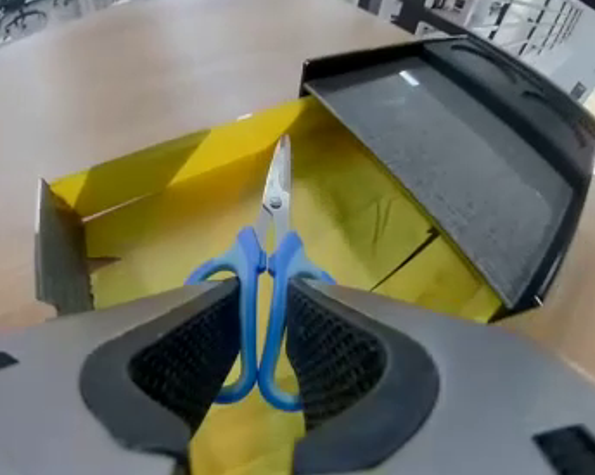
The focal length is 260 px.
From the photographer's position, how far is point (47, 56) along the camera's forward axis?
0.797 ft

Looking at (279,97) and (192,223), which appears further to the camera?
(279,97)

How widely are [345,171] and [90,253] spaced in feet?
0.68

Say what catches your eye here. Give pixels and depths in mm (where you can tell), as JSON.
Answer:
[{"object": "yellow tray", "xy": [146, 185], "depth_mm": 171}, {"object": "blue-handled scissors", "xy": [270, 237]}, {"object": "black lid", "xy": [459, 158], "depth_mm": 155}]

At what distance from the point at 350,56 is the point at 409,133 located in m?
0.08

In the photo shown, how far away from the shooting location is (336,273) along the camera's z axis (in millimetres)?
181

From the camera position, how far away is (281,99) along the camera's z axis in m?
0.25

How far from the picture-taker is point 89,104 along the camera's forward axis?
0.21 meters

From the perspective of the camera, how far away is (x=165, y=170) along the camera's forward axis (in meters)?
0.17

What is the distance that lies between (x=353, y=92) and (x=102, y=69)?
0.33m

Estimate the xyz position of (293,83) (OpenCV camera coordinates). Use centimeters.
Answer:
(-0.2, -17.7, 26.7)

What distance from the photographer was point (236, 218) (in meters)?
0.18

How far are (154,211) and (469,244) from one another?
200 millimetres

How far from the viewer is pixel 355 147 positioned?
8.91 inches

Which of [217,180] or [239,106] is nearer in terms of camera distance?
[217,180]

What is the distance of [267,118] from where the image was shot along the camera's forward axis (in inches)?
7.02

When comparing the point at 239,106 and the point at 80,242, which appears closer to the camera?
the point at 80,242

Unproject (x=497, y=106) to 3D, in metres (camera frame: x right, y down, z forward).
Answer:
(0.176, -0.099, 0.179)
